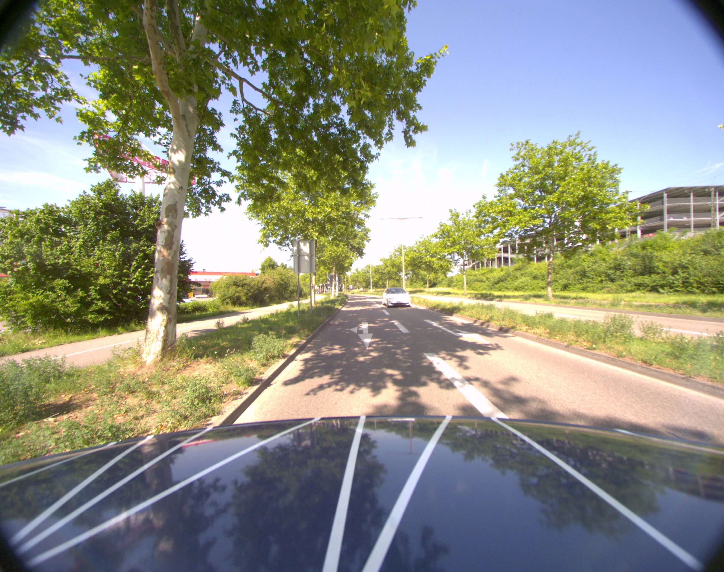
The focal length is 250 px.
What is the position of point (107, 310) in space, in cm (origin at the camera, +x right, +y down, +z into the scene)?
(-1097, 94, 1090)

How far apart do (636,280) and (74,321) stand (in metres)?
38.8

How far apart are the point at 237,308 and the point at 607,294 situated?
3458 centimetres

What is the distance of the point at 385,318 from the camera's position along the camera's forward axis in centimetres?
1353

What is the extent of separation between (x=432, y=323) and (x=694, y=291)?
22.3 m

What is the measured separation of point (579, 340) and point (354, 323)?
27.5ft

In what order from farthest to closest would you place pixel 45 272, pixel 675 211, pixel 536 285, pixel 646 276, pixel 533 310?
pixel 675 211, pixel 536 285, pixel 646 276, pixel 533 310, pixel 45 272

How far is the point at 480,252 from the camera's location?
33.6 m

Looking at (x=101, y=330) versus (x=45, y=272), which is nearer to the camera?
(x=45, y=272)

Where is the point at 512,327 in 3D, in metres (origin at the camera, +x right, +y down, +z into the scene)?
(4.88, 1.25, 8.32)

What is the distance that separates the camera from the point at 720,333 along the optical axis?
25.3 feet

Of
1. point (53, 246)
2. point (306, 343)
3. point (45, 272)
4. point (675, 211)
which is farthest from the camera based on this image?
point (675, 211)

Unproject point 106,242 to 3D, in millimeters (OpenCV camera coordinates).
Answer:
(-11633, -2115, 11516)

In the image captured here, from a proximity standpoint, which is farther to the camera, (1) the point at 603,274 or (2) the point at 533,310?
(1) the point at 603,274

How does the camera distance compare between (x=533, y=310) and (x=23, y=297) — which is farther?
(x=533, y=310)

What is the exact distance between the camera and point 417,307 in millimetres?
19727

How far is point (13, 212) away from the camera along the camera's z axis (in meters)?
10.5

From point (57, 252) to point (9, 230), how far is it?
4.40 feet

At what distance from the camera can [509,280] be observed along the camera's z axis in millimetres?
45406

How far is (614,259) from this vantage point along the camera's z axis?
96.5ft

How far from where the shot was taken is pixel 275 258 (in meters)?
57.2

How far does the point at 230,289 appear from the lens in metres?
20.8

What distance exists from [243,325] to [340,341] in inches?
231
